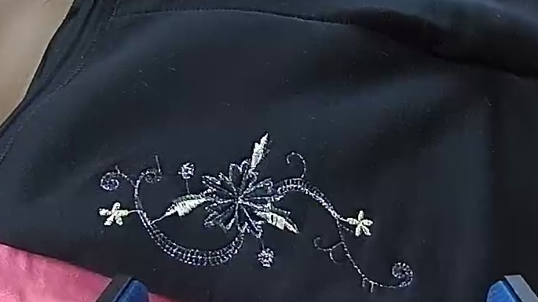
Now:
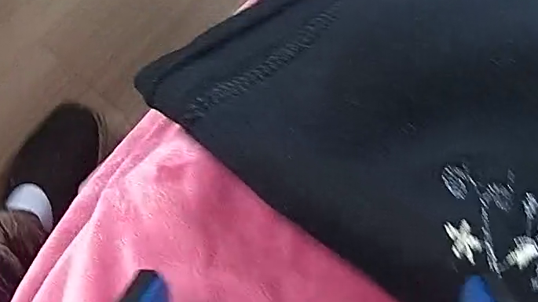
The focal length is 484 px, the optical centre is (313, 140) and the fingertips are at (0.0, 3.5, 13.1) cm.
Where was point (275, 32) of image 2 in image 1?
out of view
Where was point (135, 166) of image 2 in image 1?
out of view
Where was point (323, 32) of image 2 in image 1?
[21, 134]
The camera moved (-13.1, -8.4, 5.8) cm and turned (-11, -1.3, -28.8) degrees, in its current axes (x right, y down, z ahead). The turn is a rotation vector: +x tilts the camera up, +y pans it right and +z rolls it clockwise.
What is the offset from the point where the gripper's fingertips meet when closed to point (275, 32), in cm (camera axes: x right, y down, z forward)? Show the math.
Same point in image 1: out of view, so can't triangulate
Estimated depth ~ 16.7 cm
Right of the camera = (x - centre x) * depth / focal length = (275 - 313) * 16.7 / 484 = -1.3 cm
Down from the camera = (y - centre y) * depth / focal length = (32 - 140) * 16.7 / 484 = -3.7 cm
Offset = (right, down, depth) - fingertips = (-1.3, -3.7, 16.7) - (0.0, 3.5, 13.1) = (-1.3, -7.2, 3.6) cm
Is that point where the fingertips would close? no
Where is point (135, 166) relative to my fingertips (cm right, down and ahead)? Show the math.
Same point in image 1: out of view, so can't triangulate
Estimated depth ~ 15.9 cm
Right of the camera ~ -6.1 cm
Down from the camera ~ 0.9 cm
Offset = (right, down, depth) - fingertips = (-6.1, 0.9, 15.9) - (0.0, 3.5, 13.1) = (-6.1, -2.6, 2.8) cm
Is that point where the fingertips would close? no
